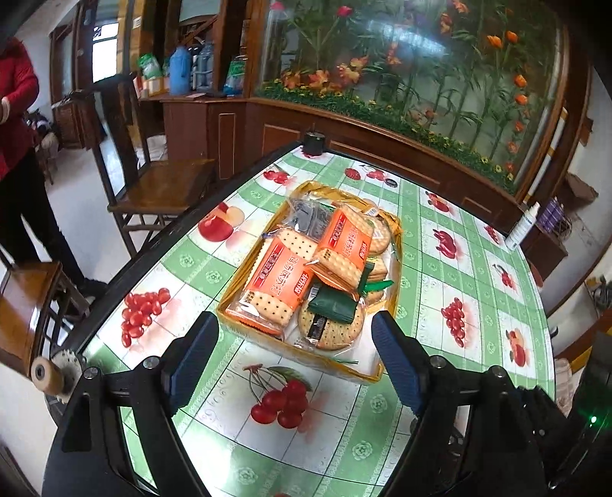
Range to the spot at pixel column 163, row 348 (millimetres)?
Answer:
211
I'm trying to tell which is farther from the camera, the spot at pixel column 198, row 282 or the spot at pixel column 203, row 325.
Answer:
spot at pixel column 198, row 282
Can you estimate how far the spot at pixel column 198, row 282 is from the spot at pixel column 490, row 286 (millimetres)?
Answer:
527
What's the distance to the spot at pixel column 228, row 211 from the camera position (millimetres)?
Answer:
368
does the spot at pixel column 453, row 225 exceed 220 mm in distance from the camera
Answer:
Yes
